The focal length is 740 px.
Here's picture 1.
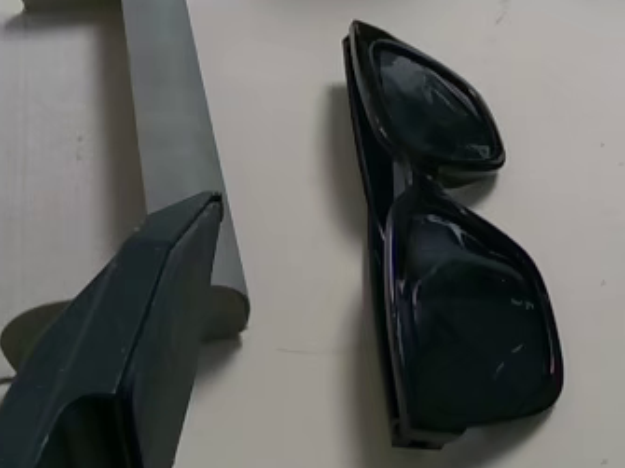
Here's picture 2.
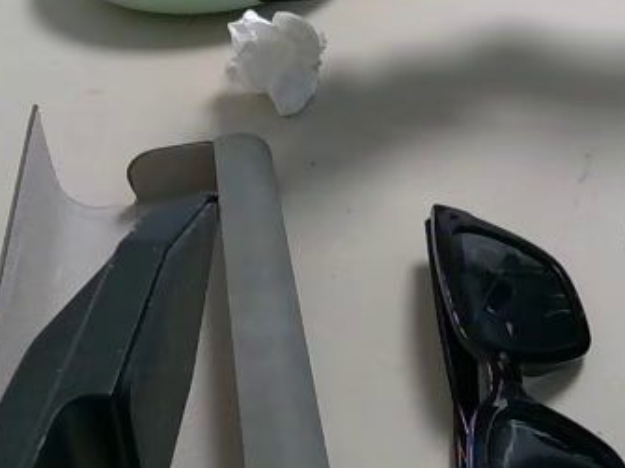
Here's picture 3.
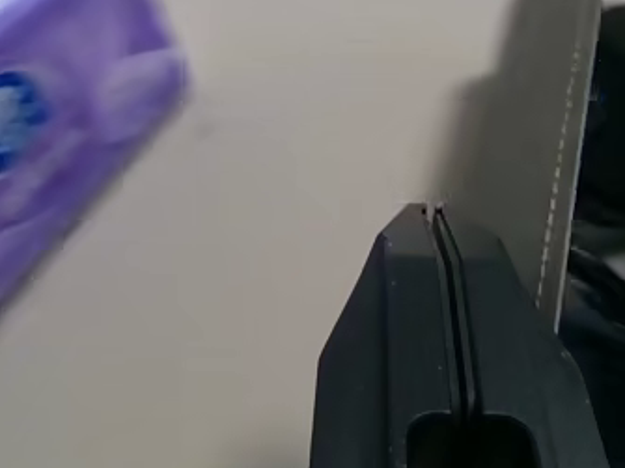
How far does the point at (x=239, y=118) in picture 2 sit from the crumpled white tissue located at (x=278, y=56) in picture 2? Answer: Approximately 3.4 centimetres
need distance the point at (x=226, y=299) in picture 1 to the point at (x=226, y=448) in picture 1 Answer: Approximately 3.5 centimetres
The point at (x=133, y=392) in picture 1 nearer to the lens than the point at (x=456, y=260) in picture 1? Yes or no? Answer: Yes
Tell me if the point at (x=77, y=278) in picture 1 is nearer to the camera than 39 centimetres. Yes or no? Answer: Yes
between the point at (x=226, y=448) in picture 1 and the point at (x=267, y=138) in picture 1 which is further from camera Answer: The point at (x=267, y=138) in picture 1
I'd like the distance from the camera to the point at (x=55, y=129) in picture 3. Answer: Approximately 19.8 centimetres
